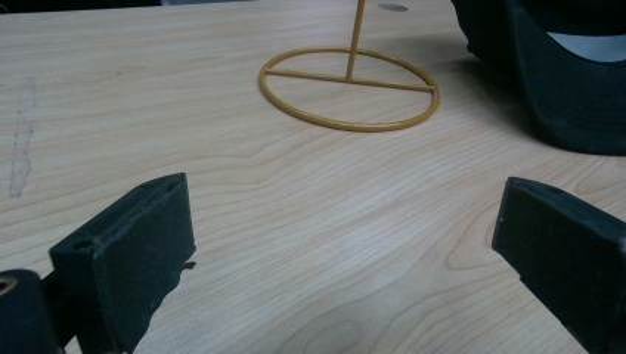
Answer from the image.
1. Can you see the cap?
Yes
